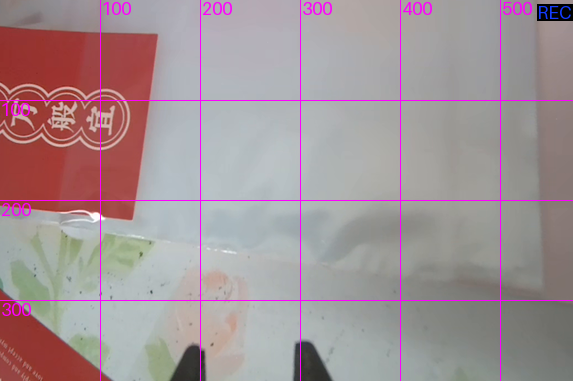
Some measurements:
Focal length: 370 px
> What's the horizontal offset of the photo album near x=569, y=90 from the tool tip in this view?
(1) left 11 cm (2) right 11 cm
2
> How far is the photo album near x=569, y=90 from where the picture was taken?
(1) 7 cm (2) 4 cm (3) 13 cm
3
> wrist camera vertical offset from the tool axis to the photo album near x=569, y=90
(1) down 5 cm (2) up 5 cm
2
